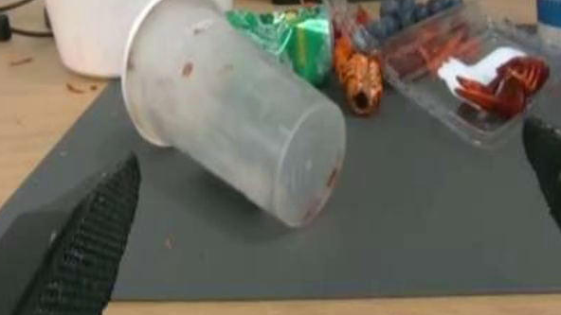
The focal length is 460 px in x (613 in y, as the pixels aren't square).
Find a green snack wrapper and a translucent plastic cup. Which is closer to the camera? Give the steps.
Green snack wrapper: pixel (298, 35), depth ≈ 40.7 cm
Translucent plastic cup: pixel (206, 94), depth ≈ 26.7 cm
Depths: 26.7 < 40.7
Closer: translucent plastic cup
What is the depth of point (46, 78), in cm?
47.6
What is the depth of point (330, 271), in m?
0.235
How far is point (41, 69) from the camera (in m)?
0.503
